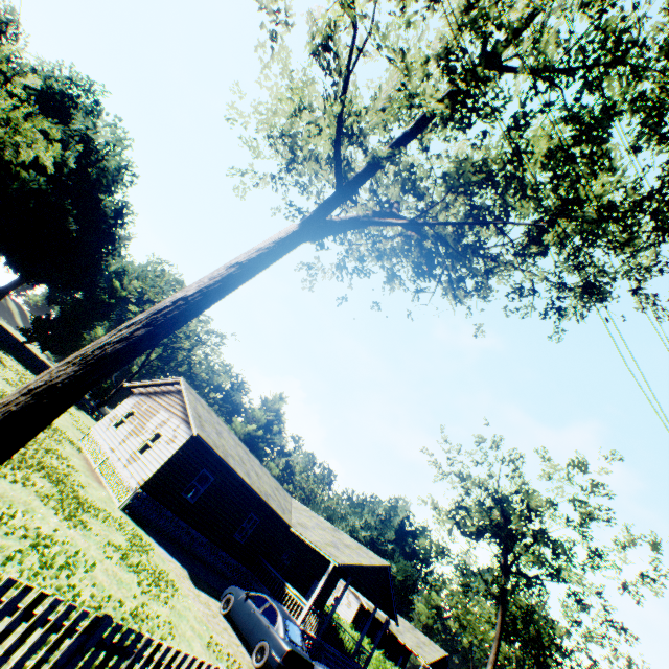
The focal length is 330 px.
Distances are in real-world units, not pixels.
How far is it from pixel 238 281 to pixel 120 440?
18914mm

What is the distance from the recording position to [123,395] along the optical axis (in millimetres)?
70188

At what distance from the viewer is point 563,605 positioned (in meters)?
43.8

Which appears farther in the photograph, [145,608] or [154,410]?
[154,410]

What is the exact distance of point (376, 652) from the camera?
2711 cm

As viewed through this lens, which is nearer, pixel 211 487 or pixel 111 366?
pixel 111 366

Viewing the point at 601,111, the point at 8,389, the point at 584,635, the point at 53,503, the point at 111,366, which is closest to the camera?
the point at 111,366

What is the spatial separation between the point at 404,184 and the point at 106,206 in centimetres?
6301

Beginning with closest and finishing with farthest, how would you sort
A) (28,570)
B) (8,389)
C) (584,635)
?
(28,570)
(8,389)
(584,635)

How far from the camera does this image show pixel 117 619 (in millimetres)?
7453

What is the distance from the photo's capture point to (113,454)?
19.4 m

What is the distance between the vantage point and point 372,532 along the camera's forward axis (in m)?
60.8

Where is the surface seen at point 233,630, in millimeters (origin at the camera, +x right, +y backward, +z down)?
(-3927, -13023, 11538)

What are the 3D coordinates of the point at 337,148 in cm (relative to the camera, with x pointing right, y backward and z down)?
(6, -814, -452)

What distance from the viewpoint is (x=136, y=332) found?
5641mm

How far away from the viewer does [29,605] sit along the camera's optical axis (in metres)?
3.59

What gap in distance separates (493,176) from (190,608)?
18827 millimetres

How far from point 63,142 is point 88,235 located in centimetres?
1650

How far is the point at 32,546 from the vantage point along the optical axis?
7.33 meters

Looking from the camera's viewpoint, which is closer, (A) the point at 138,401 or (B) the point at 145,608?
(B) the point at 145,608

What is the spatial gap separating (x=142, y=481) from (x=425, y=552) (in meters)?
63.4

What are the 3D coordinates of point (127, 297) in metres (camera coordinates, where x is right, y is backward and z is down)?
(-47.45, -76.50, -8.49)

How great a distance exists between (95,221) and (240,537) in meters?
59.9
